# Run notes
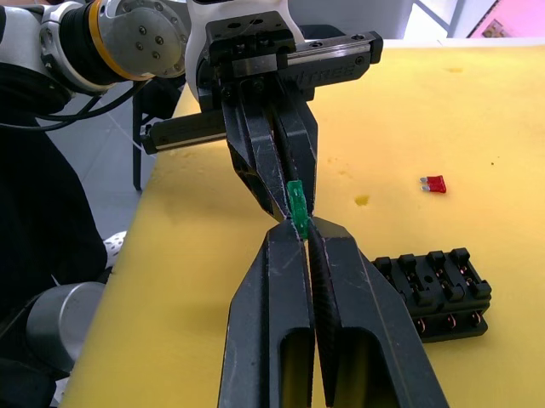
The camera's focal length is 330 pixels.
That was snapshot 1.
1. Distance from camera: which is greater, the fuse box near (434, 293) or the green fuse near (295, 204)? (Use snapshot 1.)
fuse box
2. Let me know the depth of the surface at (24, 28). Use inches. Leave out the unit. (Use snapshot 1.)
10.0
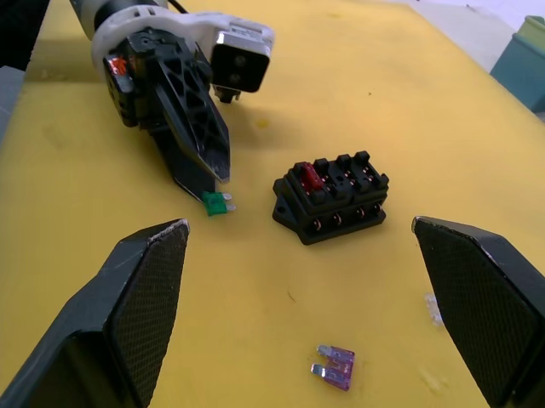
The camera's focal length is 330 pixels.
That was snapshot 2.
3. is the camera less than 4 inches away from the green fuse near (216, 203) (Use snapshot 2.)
no
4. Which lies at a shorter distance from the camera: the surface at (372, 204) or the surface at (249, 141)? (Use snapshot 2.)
surface at (372, 204)
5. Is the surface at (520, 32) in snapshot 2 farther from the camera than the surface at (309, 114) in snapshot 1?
yes
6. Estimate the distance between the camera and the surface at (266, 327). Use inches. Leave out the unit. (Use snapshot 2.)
6.7
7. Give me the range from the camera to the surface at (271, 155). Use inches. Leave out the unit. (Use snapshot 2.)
10.1
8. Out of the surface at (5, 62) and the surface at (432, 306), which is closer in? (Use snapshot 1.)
surface at (432, 306)
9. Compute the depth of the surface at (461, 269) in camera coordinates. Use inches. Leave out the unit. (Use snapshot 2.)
3.1
